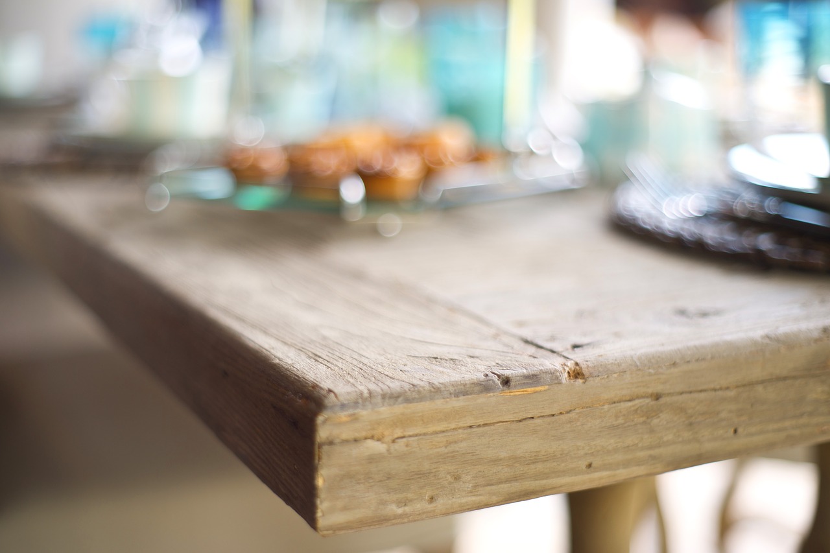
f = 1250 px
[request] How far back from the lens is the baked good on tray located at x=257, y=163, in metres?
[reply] 1.195 metres
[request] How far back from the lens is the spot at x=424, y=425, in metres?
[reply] 0.754 metres
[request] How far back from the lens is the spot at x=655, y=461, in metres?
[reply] 0.804 metres
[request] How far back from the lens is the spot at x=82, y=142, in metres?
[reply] 1.513 metres
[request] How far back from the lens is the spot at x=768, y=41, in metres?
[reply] 1.183 metres
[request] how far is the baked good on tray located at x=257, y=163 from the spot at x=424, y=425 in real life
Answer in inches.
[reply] 20.0 inches
